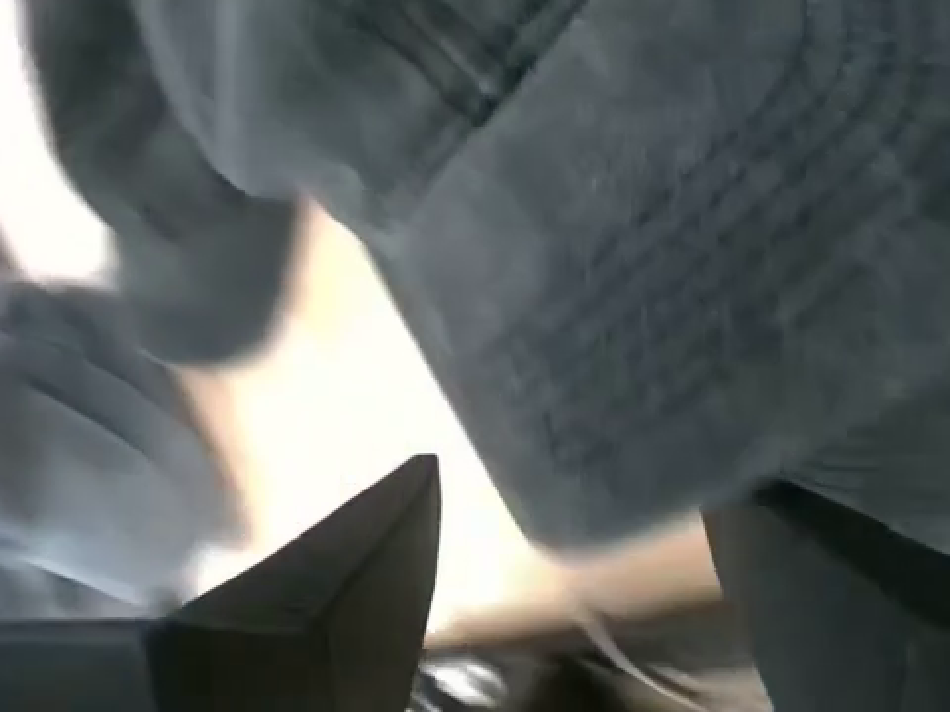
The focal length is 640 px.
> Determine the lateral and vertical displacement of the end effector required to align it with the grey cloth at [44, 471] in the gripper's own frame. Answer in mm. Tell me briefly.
You'd move 266 millimetres left and 121 millimetres down.
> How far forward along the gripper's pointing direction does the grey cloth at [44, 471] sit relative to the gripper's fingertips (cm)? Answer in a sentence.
The forward offset of the grey cloth at [44, 471] from the gripper's fingertips along the tool axis is 21.3 centimetres.
